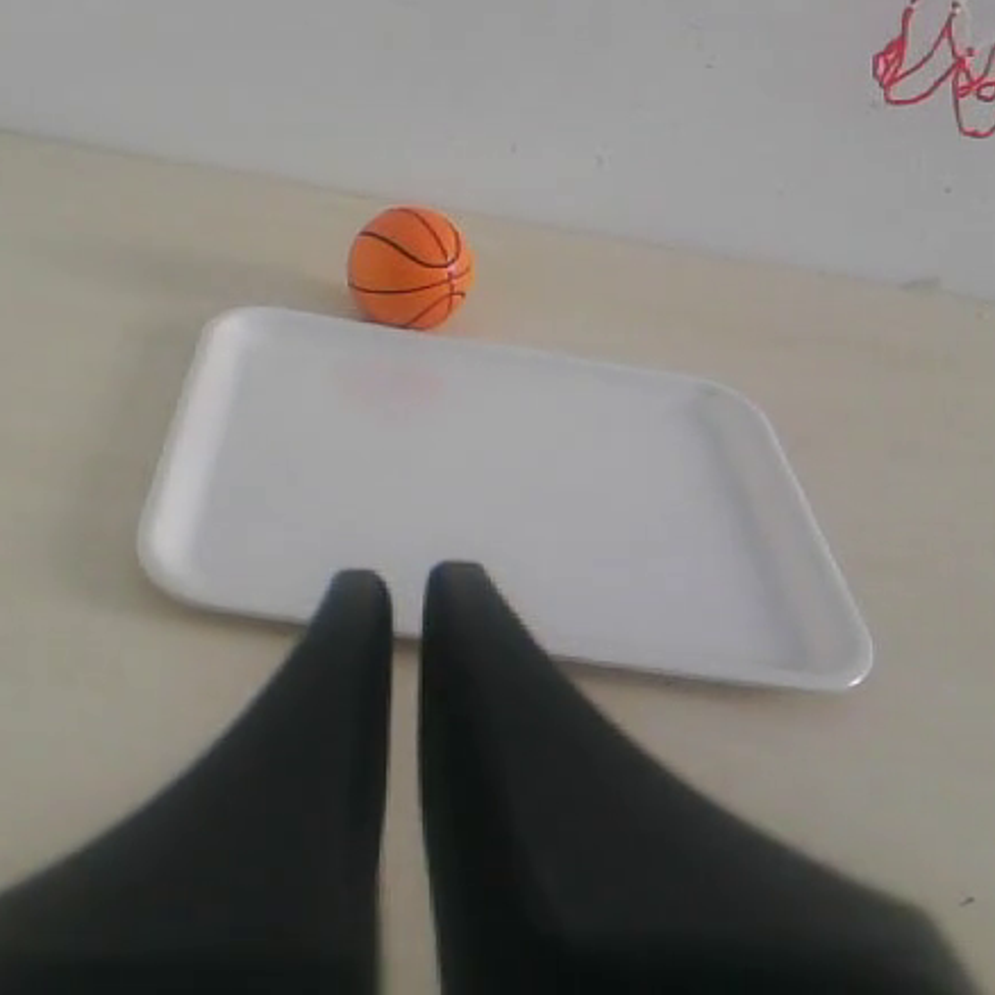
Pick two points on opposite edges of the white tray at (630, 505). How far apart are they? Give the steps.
Real size: about 26.5 cm
Edges: (166, 447), (829, 549)
Apparent size = sqrt((829 - 166)^2 + (549 - 447)^2) = 671 px
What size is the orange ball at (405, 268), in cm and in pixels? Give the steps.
Real size: about 5.9 cm
Edges: (348, 268), (473, 268)
Apparent size = 473 - 348 = 125 px
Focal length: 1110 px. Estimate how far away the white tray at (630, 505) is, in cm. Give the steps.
Distance from the camera = focal length * real size / apparent size = 1110 * 26.5 / 671 = 43.8 cm
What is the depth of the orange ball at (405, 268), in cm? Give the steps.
Distance from the camera = focal length * real size / apparent size = 1110 * 5.9 / 125 = 52.4 cm
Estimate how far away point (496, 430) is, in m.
0.487
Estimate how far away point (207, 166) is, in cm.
68.0
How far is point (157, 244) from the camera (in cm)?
58.6
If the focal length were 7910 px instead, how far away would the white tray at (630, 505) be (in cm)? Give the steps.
Distance from the camera = focal length * real size / apparent size = 7910 * 26.5 / 671 = 312.4 cm
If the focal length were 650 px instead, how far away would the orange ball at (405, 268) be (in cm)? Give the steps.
Distance from the camera = focal length * real size / apparent size = 650 * 5.9 / 125 = 30.7 cm
